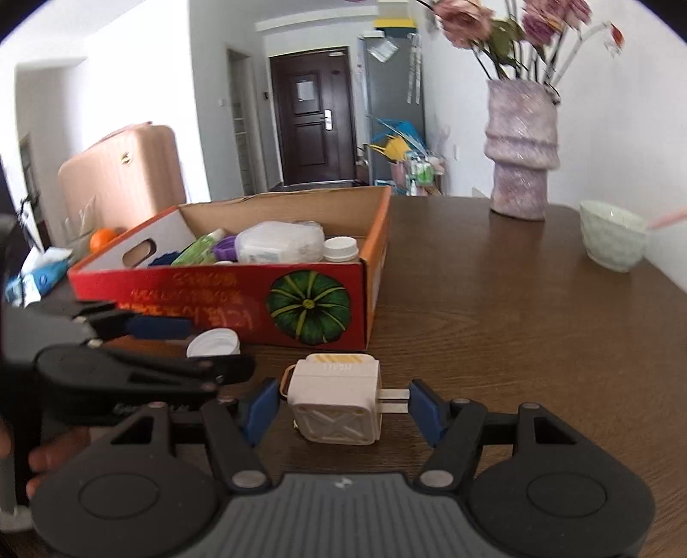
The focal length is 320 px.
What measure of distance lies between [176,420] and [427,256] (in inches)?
12.74

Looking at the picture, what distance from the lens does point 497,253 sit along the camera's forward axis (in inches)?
14.06

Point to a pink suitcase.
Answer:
(123, 172)

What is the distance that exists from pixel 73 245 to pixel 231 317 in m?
0.577

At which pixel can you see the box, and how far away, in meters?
[241, 300], 0.219 meters

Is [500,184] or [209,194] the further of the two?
[209,194]

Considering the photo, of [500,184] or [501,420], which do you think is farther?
[500,184]

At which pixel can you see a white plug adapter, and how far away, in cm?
(337, 400), 11.8 cm

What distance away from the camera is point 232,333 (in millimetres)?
231

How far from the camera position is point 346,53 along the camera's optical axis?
11.377 feet

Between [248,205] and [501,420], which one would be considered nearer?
[501,420]

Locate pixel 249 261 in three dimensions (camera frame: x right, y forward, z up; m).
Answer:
(-0.104, 0.336, 0.054)

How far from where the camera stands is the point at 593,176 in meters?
0.458

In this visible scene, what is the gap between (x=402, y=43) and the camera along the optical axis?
6.952 ft

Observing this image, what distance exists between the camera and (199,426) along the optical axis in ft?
0.272

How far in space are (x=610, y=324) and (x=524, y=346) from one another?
0.114 m

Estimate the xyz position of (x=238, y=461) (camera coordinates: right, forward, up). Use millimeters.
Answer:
(-23, 61, -33)

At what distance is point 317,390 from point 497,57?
526mm

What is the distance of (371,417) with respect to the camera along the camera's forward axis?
11.9 cm

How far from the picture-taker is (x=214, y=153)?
2.634 m
